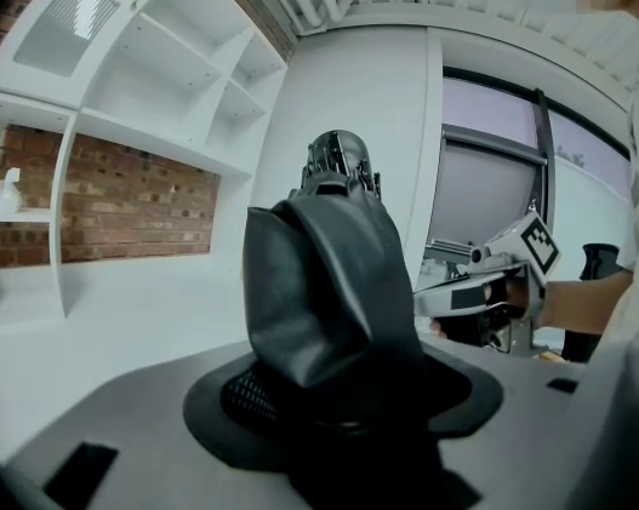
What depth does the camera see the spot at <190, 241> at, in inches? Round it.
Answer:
36 in
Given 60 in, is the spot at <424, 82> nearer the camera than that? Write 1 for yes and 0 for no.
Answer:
1
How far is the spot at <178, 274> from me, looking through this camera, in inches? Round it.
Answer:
29 in
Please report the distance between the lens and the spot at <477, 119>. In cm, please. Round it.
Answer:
83 cm
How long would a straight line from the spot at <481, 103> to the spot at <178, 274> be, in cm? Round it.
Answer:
221 cm
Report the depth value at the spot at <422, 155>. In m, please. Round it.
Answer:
0.80 m
